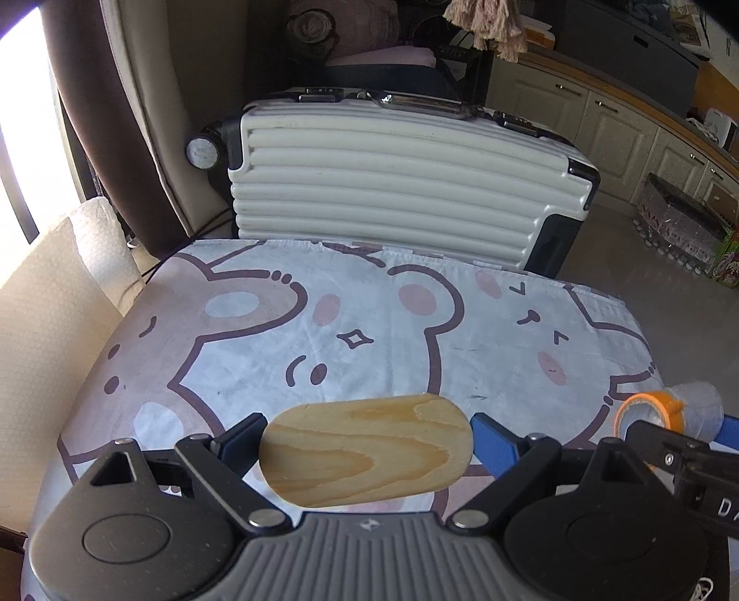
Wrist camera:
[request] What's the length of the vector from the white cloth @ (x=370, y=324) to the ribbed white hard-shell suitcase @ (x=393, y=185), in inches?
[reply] 6.8 inches
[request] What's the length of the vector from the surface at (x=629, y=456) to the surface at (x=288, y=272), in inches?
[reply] 15.7 inches
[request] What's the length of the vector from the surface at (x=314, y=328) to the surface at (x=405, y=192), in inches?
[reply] 7.9 inches
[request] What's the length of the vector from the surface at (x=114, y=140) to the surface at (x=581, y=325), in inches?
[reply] 25.7 inches
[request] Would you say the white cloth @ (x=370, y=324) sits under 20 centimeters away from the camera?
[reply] no
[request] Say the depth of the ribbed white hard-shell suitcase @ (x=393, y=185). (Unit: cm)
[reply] 39.0 centimeters
